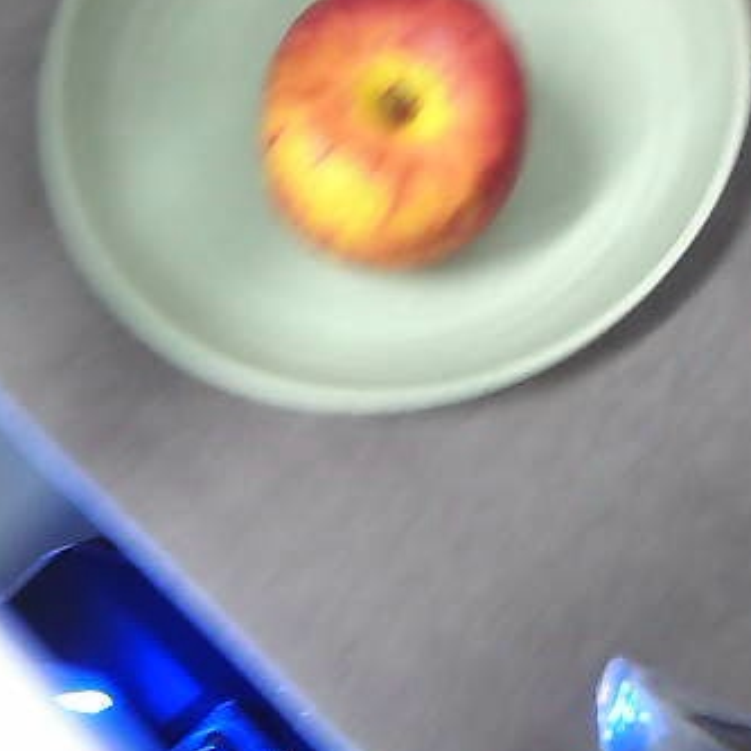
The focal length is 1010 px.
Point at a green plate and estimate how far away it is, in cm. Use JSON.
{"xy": [637, 43], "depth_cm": 29.7}
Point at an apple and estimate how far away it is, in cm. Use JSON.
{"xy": [395, 107], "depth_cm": 24.7}
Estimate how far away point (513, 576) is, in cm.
28.4
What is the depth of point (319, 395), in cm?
28.5
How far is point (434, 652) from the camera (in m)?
0.28
